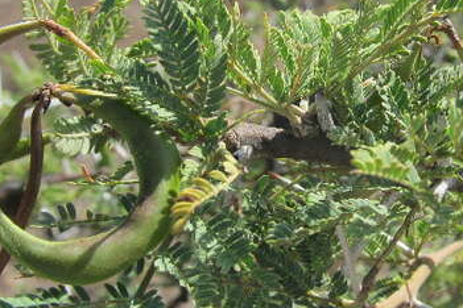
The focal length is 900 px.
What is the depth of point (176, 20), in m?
0.183
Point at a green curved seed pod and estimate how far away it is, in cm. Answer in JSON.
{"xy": [122, 236], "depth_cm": 17.3}
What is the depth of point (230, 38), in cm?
18.8
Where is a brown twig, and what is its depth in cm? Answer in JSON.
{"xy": [25, 199], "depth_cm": 18.4}
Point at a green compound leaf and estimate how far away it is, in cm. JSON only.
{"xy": [24, 307], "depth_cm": 19.7}
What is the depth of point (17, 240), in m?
0.173
